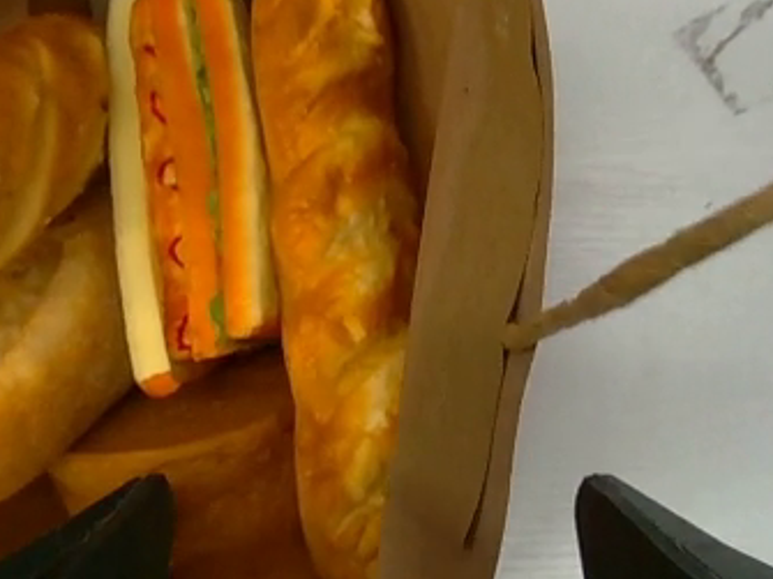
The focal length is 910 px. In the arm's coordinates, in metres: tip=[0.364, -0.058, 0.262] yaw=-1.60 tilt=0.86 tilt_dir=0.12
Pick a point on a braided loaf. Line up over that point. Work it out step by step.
Braided loaf: pixel (317, 190)
Going straight down, the gripper lands at: (403, 424)
Gap right in the image ~ -0.041 m
Gap up in the image ~ 0.059 m
Image right, in the arm's axes = (cos(yaw), sin(yaw)) = (cos(-1.60), sin(-1.60)) = (-0.029, -1.000)
Image up, in the arm's axes = (-sin(yaw), cos(yaw)) = (1.000, -0.029)
Move = gap right * image right + gap up * image up = -0.041 * (-0.029, -1.000) + 0.059 * (1.000, -0.029) = (0.060, 0.039) m
Target = tip + move = (0.364, -0.058) + (0.060, 0.039) = (0.424, -0.019) m
Length of the move = sqrt(0.060**2 + 0.039**2) = 0.072 m
Lined up already (within 0.02 m)? 0.072 >= 0.02, so no
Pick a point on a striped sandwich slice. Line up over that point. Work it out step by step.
Striped sandwich slice: pixel (190, 167)
Going straight down, the gripper lands at: (403, 424)
Gap right in the image ~ -0.085 m
Gap up in the image ~ 0.070 m
Image right, in the arm's axes = (cos(yaw), sin(yaw)) = (cos(-1.60), sin(-1.60)) = (-0.029, -1.000)
Image up, in the arm's axes = (-sin(yaw), cos(yaw)) = (1.000, -0.029)
Move = gap right * image right + gap up * image up = -0.085 * (-0.029, -1.000) + 0.070 * (1.000, -0.029) = (0.072, 0.083) m
Target = tip + move = (0.364, -0.058) + (0.072, 0.083) = (0.436, 0.025) m
Length of the move = sqrt(0.072**2 + 0.083**2) = 0.110 m
Lined up already (within 0.02 m)? 0.110 >= 0.02, so no
